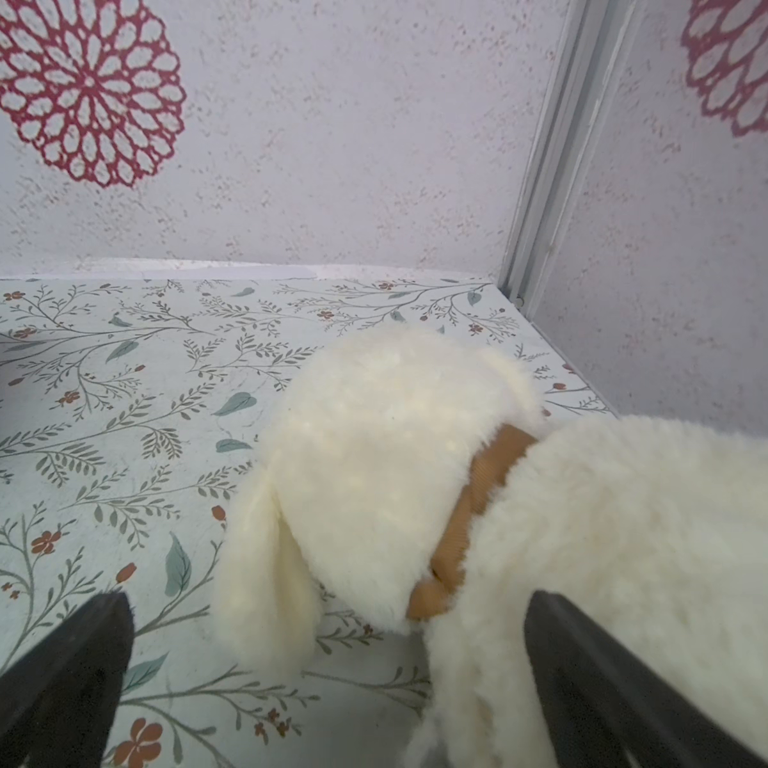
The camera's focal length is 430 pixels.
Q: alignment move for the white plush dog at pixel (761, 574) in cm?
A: Move the gripper 10.0 centimeters right and 0.5 centimeters up.
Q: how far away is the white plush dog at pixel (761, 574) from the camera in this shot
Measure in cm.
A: Somewhere near 10.0 centimeters.
